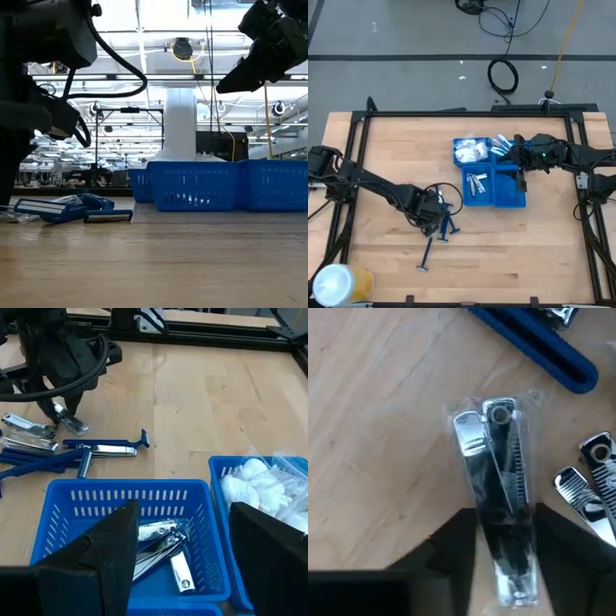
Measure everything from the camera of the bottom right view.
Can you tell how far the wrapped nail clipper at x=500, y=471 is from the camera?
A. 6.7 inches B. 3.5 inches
B. 3.5 inches
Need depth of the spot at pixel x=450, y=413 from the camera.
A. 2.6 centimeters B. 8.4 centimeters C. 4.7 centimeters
B. 8.4 centimeters
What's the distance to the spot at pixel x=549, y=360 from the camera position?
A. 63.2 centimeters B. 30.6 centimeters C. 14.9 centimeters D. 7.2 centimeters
D. 7.2 centimeters
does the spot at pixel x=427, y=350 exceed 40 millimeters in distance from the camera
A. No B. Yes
B. Yes
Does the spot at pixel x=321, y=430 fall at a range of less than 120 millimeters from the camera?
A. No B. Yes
B. Yes
